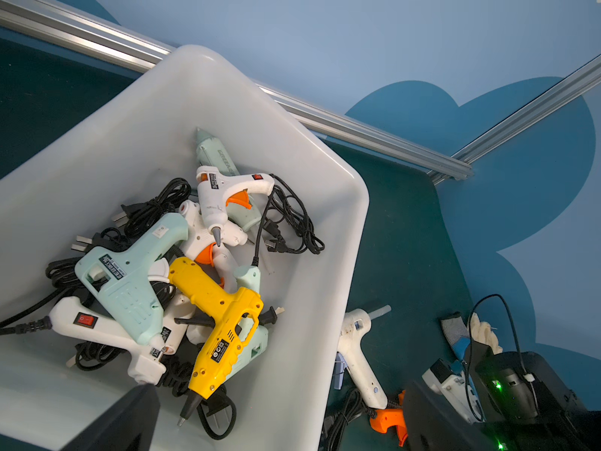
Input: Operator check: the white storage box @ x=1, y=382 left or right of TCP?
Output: Left
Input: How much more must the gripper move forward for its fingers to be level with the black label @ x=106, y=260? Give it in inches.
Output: 5.6 in
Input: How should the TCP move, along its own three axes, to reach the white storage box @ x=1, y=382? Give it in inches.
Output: 7.1 in left, 2.3 in down, 1.7 in forward
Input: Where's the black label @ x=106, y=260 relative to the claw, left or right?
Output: Left
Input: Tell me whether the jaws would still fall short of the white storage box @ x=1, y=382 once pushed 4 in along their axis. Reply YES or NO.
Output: NO
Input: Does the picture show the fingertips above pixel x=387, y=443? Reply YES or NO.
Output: YES
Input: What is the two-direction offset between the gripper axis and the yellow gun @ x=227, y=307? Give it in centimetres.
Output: 6.0 cm left, 8.9 cm down
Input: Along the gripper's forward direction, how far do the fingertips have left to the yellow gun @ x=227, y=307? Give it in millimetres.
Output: 147 mm
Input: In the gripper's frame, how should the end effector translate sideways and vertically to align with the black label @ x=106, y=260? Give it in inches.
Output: 6.5 in left, 1.3 in down
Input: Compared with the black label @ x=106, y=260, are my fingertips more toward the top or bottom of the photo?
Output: Bottom
